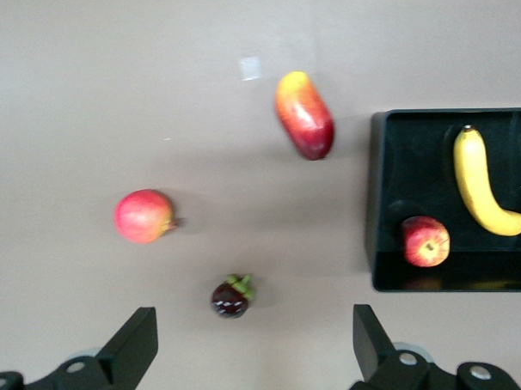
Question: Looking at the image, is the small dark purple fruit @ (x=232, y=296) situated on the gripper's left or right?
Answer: Compared with the jaws, the small dark purple fruit @ (x=232, y=296) is off to the left.

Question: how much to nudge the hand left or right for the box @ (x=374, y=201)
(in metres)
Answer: With respect to the gripper tips, the lateral displacement of the box @ (x=374, y=201) is 0.141 m to the right.

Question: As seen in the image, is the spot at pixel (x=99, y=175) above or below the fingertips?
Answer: The spot at pixel (x=99, y=175) appears above the fingertips in the image.

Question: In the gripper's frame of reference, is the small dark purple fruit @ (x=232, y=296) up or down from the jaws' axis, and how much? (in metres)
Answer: For the arm to point straight at the small dark purple fruit @ (x=232, y=296), its up/down shift in gripper coordinates is 0.140 m down.

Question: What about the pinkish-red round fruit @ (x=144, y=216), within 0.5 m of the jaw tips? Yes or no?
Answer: Yes.

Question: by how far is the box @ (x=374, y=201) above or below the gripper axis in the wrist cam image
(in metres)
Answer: To bring the jaws onto the box @ (x=374, y=201) vertically in the wrist view, the gripper should travel 0.018 m up.

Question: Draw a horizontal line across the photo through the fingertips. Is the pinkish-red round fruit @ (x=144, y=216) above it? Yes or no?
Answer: Yes.

